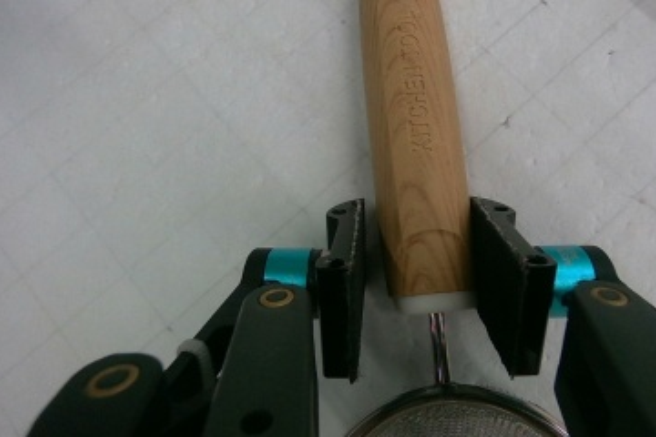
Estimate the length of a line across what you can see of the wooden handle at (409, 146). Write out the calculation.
True size ≈ 2.0 cm
Edge pixels: (373, 150), (460, 141)
Size in the image = √((460 - 373)² + (150 - 141)²) = 87 px
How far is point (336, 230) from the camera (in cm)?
7.9
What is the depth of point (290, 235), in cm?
10.9
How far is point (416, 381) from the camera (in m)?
0.10
